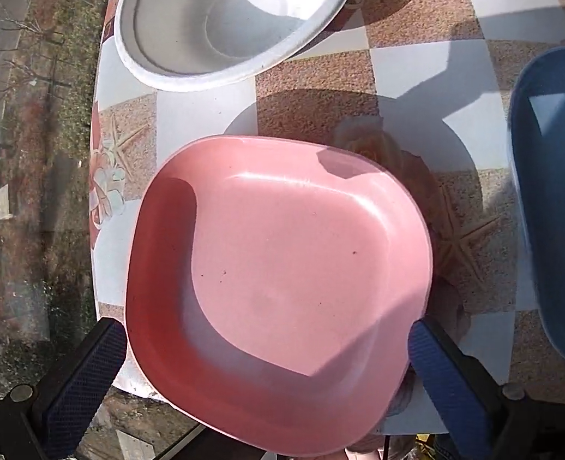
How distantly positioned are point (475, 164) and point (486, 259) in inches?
1.95

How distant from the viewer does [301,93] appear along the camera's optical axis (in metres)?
0.184

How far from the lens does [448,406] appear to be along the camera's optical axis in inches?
3.09

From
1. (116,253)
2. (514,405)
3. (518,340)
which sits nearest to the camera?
(514,405)

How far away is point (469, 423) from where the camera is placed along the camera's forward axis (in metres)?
0.067

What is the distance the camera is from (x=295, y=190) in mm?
175

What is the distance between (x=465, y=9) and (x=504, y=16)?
0.027m

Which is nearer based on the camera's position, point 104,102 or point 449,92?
point 449,92

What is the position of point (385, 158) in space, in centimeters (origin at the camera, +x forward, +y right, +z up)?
(17.1, 5.5, 3.8)

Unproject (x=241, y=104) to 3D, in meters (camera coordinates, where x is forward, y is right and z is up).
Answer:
(0.196, -0.025, 0.077)

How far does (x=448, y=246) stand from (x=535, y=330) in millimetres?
74

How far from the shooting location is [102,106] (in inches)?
9.36

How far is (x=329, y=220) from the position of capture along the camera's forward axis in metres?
0.170

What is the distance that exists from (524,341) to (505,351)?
12 millimetres

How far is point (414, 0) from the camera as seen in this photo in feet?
0.529

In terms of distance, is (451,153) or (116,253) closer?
(451,153)

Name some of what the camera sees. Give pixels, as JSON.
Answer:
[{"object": "pink plate", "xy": [280, 284]}]

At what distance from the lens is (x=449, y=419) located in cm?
7.7
